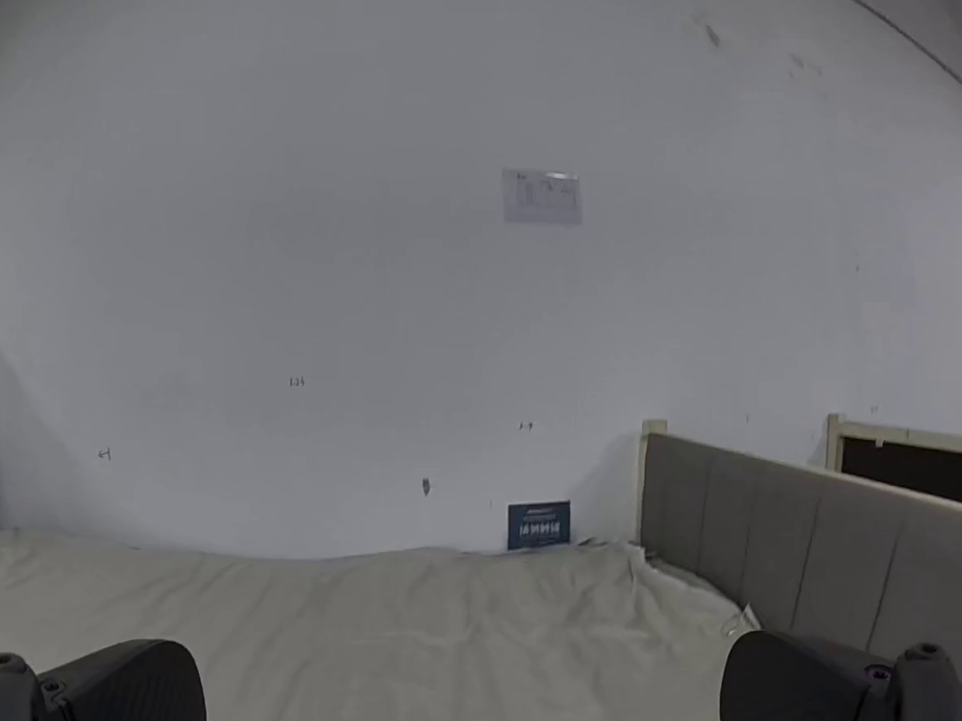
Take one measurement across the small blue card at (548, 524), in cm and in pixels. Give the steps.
Real size ≈ 17.8 cm
Opposite edges: (508, 527), (570, 523)
Apparent size = √((570 − 508)² + (527 − 523)²) = 62 px
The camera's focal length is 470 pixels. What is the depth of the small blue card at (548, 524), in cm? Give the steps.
Depth = focal length × real size ÷ apparent size = 470 × 17.8 ÷ 62 = 134.9 cm
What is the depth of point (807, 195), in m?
1.31
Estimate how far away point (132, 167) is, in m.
1.07
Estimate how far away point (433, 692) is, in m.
0.60
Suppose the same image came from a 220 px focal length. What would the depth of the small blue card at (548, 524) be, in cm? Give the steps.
Depth = focal length × real size ÷ apparent size = 220 × 17.8 ÷ 62 = 63.2 cm
